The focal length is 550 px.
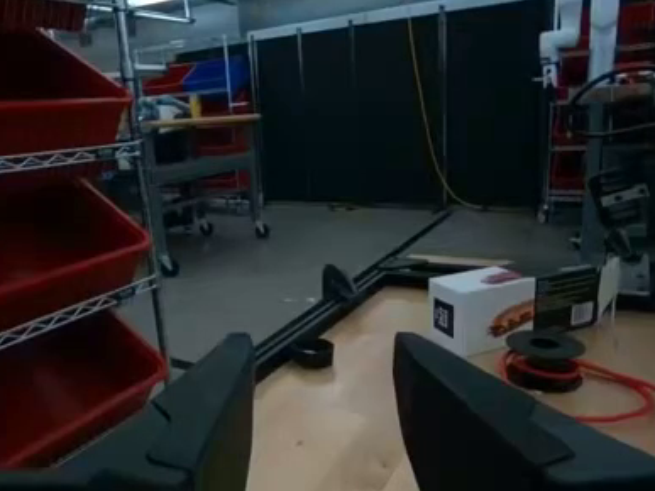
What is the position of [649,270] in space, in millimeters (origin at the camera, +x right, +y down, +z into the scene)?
(389, 31, 697)

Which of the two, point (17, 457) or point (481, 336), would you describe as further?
point (17, 457)

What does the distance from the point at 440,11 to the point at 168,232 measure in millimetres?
2760

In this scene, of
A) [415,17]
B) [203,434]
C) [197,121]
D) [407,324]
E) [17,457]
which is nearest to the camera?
[203,434]

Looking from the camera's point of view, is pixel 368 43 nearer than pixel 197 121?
No

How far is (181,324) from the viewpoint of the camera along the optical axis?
259.0cm

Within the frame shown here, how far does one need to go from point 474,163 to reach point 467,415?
14.839 feet

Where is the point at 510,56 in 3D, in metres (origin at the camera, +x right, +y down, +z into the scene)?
(1.328, -1.382, 4.178)

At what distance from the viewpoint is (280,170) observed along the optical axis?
508.6 centimetres

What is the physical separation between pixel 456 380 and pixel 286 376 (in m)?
0.481

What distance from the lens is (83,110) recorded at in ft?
3.610

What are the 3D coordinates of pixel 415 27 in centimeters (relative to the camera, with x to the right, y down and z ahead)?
(67.9, -170.6, 442.4)

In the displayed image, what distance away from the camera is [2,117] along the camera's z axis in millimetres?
951

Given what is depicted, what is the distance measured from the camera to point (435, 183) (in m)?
4.564

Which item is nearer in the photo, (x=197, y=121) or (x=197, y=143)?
(x=197, y=121)

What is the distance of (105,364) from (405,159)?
11.930 ft

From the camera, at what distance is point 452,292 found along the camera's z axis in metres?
0.570

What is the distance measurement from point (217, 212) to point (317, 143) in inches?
45.17

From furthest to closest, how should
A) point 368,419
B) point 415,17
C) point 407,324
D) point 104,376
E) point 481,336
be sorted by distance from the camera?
1. point 415,17
2. point 104,376
3. point 407,324
4. point 481,336
5. point 368,419

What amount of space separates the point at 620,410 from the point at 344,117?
446.6 cm

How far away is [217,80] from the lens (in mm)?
4684

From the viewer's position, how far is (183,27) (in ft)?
17.509

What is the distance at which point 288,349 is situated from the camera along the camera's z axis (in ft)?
1.923
